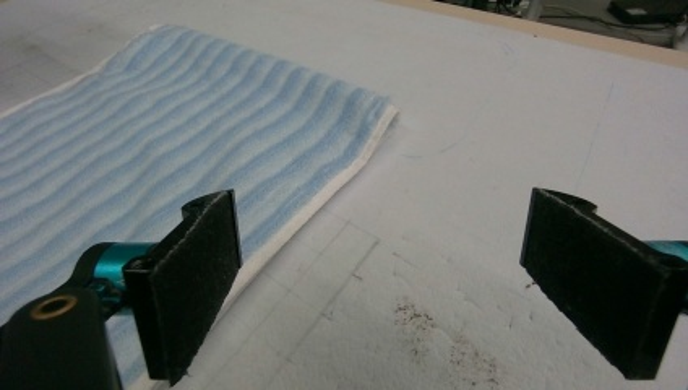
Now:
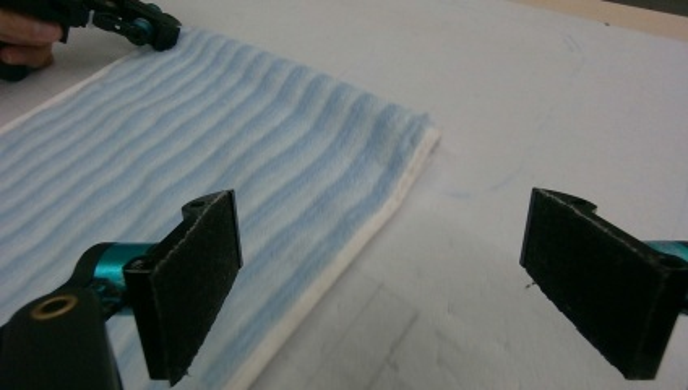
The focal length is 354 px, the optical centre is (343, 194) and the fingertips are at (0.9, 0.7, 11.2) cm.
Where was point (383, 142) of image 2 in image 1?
[352, 116]
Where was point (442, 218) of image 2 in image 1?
[400, 172]
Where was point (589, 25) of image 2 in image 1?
[521, 36]
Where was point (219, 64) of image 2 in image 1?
[209, 58]
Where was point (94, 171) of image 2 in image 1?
[95, 143]
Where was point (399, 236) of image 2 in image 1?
[365, 185]
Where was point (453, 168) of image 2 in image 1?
[409, 137]
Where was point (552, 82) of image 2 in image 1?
[490, 76]
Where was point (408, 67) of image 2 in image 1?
[373, 62]
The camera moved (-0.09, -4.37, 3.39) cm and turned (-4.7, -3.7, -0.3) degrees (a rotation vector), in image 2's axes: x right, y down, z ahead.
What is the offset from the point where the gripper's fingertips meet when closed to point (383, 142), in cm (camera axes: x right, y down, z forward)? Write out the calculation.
Match in image 1: (352, 116)
Lens distortion: small
Corrected for the turn = (352, 116) rotated by (4.7, 3.7, 0.3) degrees = (376, 85)
Shift in y = 85 - 142 = -57 px
Pixels from centre = 85 - 194 = -109 px
Depth = (focal length × move down - pixels from centre × move ahead) / shift = (354 × (-4.37) - (-109) × 3.39) / (-57) = (-1546.98 - (-369.51)) / (-57) = -1177.47 / (-57) = 20.7 cm
Right of the camera = (x - centre x) × depth / focal length = (383 - 343) × 20.7 / 354 = 2.3 cm
Down from the camera = (y - centre y) × depth / focal length = (142 - 194) × 20.7 / 354 = -3.0 cm
Offset = (right, down, depth) - fingertips = (2.3, -3.0, 20.7) - (0.9, 0.7, 11.2) = (1.4, -3.7, 9.5) cm
Would the fingertips close on that exact spot? no
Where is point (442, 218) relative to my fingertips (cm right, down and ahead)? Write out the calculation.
Match in image 1: (400, 172)
Lens distortion: small
Corrected for the turn = (400, 172) rotated by (4.7, 3.7, 0.3) degrees = (425, 143)
Shift in y = 143 - 218 = -75 px
Pixels from centre = 143 - 194 = -51 px
Depth = (focal length × move down - pixels from centre × move ahead) / shift = (354 × (-4.37) - (-51) × 3.39) / (-75) = (-1546.98 - (-172.89)) / (-75) = -1374.09 / (-75) = 18.3 cm
Right of the camera = (x - centre x) × depth / focal length = (442 - 343) × 18.3 / 354 = 5.1 cm
Down from the camera = (y - centre y) × depth / focal length = (218 - 194) × 18.3 / 354 = 1.2 cm
Offset = (right, down, depth) - fingertips = (5.1, 1.2, 18.3) - (0.9, 0.7, 11.2) = (4.2, 0.5, 7.1) cm
Would the fingertips close on that exact spot? no
